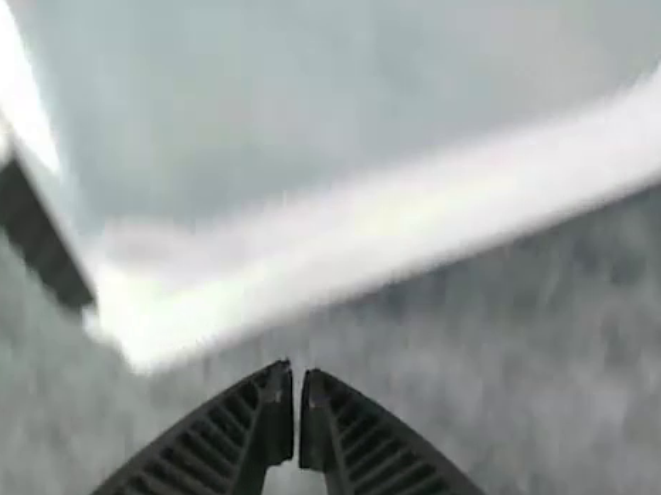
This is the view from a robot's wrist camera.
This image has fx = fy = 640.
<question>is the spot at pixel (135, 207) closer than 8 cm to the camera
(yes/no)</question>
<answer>No</answer>
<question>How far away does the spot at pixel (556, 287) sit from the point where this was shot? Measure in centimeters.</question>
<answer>Close to 13.6 cm.</answer>
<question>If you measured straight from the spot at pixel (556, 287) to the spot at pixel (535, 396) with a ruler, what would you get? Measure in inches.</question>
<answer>They're about 1.1 in apart.</answer>
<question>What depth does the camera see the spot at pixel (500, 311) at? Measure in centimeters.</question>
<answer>Depth: 13.8 cm.</answer>
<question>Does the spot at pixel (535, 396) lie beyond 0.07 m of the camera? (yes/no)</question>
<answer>Yes</answer>
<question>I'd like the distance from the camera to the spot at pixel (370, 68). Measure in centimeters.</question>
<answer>12.2 cm from the camera.</answer>
